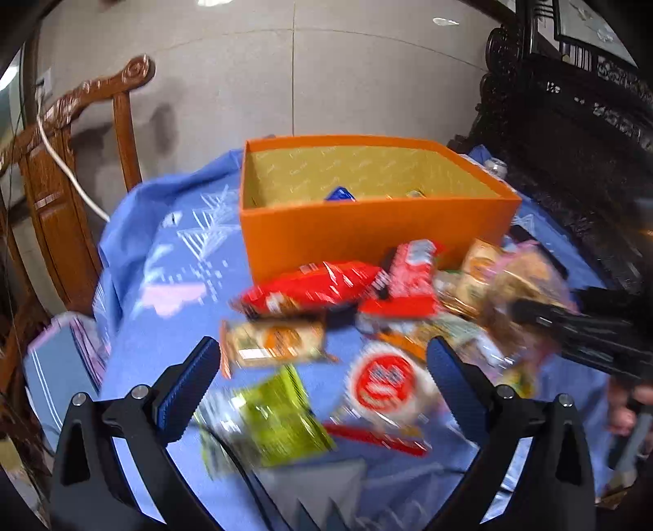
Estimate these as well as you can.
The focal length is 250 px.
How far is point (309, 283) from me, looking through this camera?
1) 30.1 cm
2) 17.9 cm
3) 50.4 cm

2)

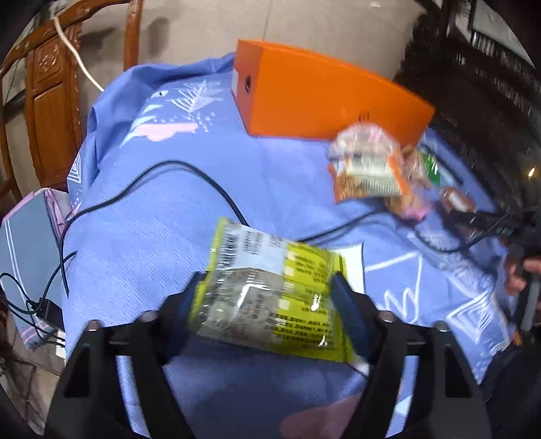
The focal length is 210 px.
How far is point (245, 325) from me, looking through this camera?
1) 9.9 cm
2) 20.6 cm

1)

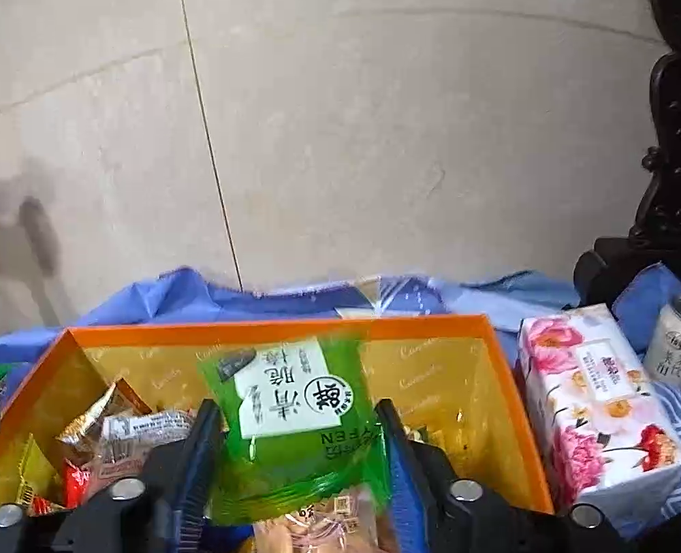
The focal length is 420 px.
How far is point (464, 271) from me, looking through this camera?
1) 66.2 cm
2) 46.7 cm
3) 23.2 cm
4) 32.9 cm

2)

